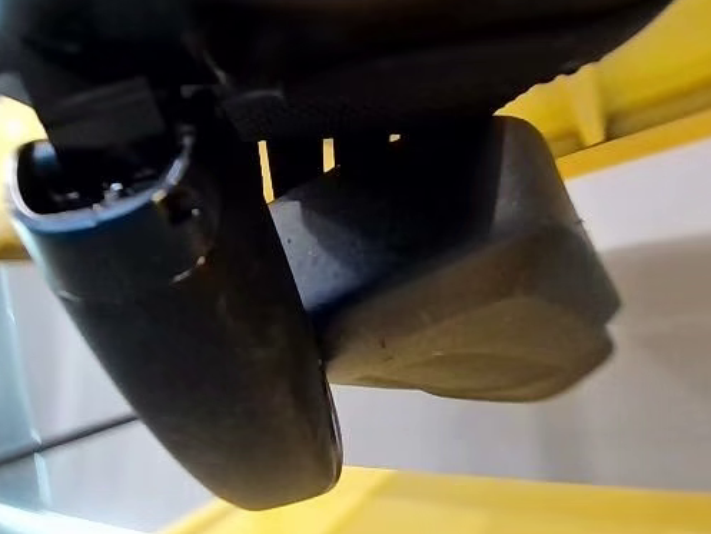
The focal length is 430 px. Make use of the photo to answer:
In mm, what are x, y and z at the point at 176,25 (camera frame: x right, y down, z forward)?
(-19, -25, 45)

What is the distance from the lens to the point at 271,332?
6.2 cm

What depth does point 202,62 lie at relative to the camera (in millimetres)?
50

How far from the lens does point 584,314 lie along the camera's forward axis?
0.289ft

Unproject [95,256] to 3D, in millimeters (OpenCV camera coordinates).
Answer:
(-30, -1, 48)

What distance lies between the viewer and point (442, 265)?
0.238 feet

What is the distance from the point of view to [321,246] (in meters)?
0.09

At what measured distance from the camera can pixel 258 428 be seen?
0.218 ft

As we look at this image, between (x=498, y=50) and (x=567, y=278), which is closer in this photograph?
(x=498, y=50)

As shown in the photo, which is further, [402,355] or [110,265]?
[402,355]

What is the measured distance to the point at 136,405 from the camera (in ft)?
0.20

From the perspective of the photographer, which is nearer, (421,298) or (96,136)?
(96,136)

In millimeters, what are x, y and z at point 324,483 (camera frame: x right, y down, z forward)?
(-6, 40, 78)

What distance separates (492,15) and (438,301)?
4.0cm

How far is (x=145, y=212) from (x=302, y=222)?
50 millimetres

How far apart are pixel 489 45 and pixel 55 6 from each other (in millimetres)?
47

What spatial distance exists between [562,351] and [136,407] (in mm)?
84

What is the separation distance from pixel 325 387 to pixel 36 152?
56mm

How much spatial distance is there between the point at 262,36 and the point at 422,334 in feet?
0.17

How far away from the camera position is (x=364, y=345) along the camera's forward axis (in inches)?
2.99

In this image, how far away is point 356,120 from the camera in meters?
0.06
